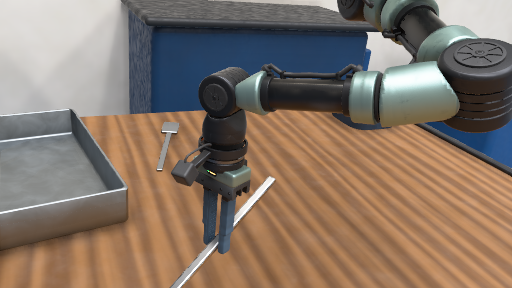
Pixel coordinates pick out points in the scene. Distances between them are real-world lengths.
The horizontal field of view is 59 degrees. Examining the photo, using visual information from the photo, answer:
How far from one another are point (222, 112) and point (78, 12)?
268.4 centimetres

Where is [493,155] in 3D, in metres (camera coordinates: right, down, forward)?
(1.668, 0.081, 3.165)

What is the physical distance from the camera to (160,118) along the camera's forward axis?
1.459 m

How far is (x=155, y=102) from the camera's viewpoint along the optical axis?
2576 millimetres

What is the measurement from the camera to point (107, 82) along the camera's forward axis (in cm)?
315.2

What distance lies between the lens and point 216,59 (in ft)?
8.560

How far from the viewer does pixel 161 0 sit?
293.6 cm

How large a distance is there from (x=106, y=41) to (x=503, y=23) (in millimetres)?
3826

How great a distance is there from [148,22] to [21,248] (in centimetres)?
171.7

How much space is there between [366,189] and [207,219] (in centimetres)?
58.9

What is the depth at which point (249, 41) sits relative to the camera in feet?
8.686

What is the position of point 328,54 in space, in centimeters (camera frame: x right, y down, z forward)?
(46.9, -57.9, 291.2)

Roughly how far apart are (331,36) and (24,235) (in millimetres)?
2399

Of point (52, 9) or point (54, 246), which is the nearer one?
point (54, 246)

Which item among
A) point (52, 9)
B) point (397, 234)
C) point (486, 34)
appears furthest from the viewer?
point (486, 34)

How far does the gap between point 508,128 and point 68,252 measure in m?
3.109

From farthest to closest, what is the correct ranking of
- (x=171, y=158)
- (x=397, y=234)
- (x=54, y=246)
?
1. (x=171, y=158)
2. (x=397, y=234)
3. (x=54, y=246)

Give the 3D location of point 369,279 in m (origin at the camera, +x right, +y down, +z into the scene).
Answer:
(0.211, 0.251, 0.836)

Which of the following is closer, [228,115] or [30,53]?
[228,115]

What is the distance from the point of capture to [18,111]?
299.1cm

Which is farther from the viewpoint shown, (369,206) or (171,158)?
(171,158)

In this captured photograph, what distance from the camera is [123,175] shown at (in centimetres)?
109.6

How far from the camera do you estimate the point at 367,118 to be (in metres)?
0.504
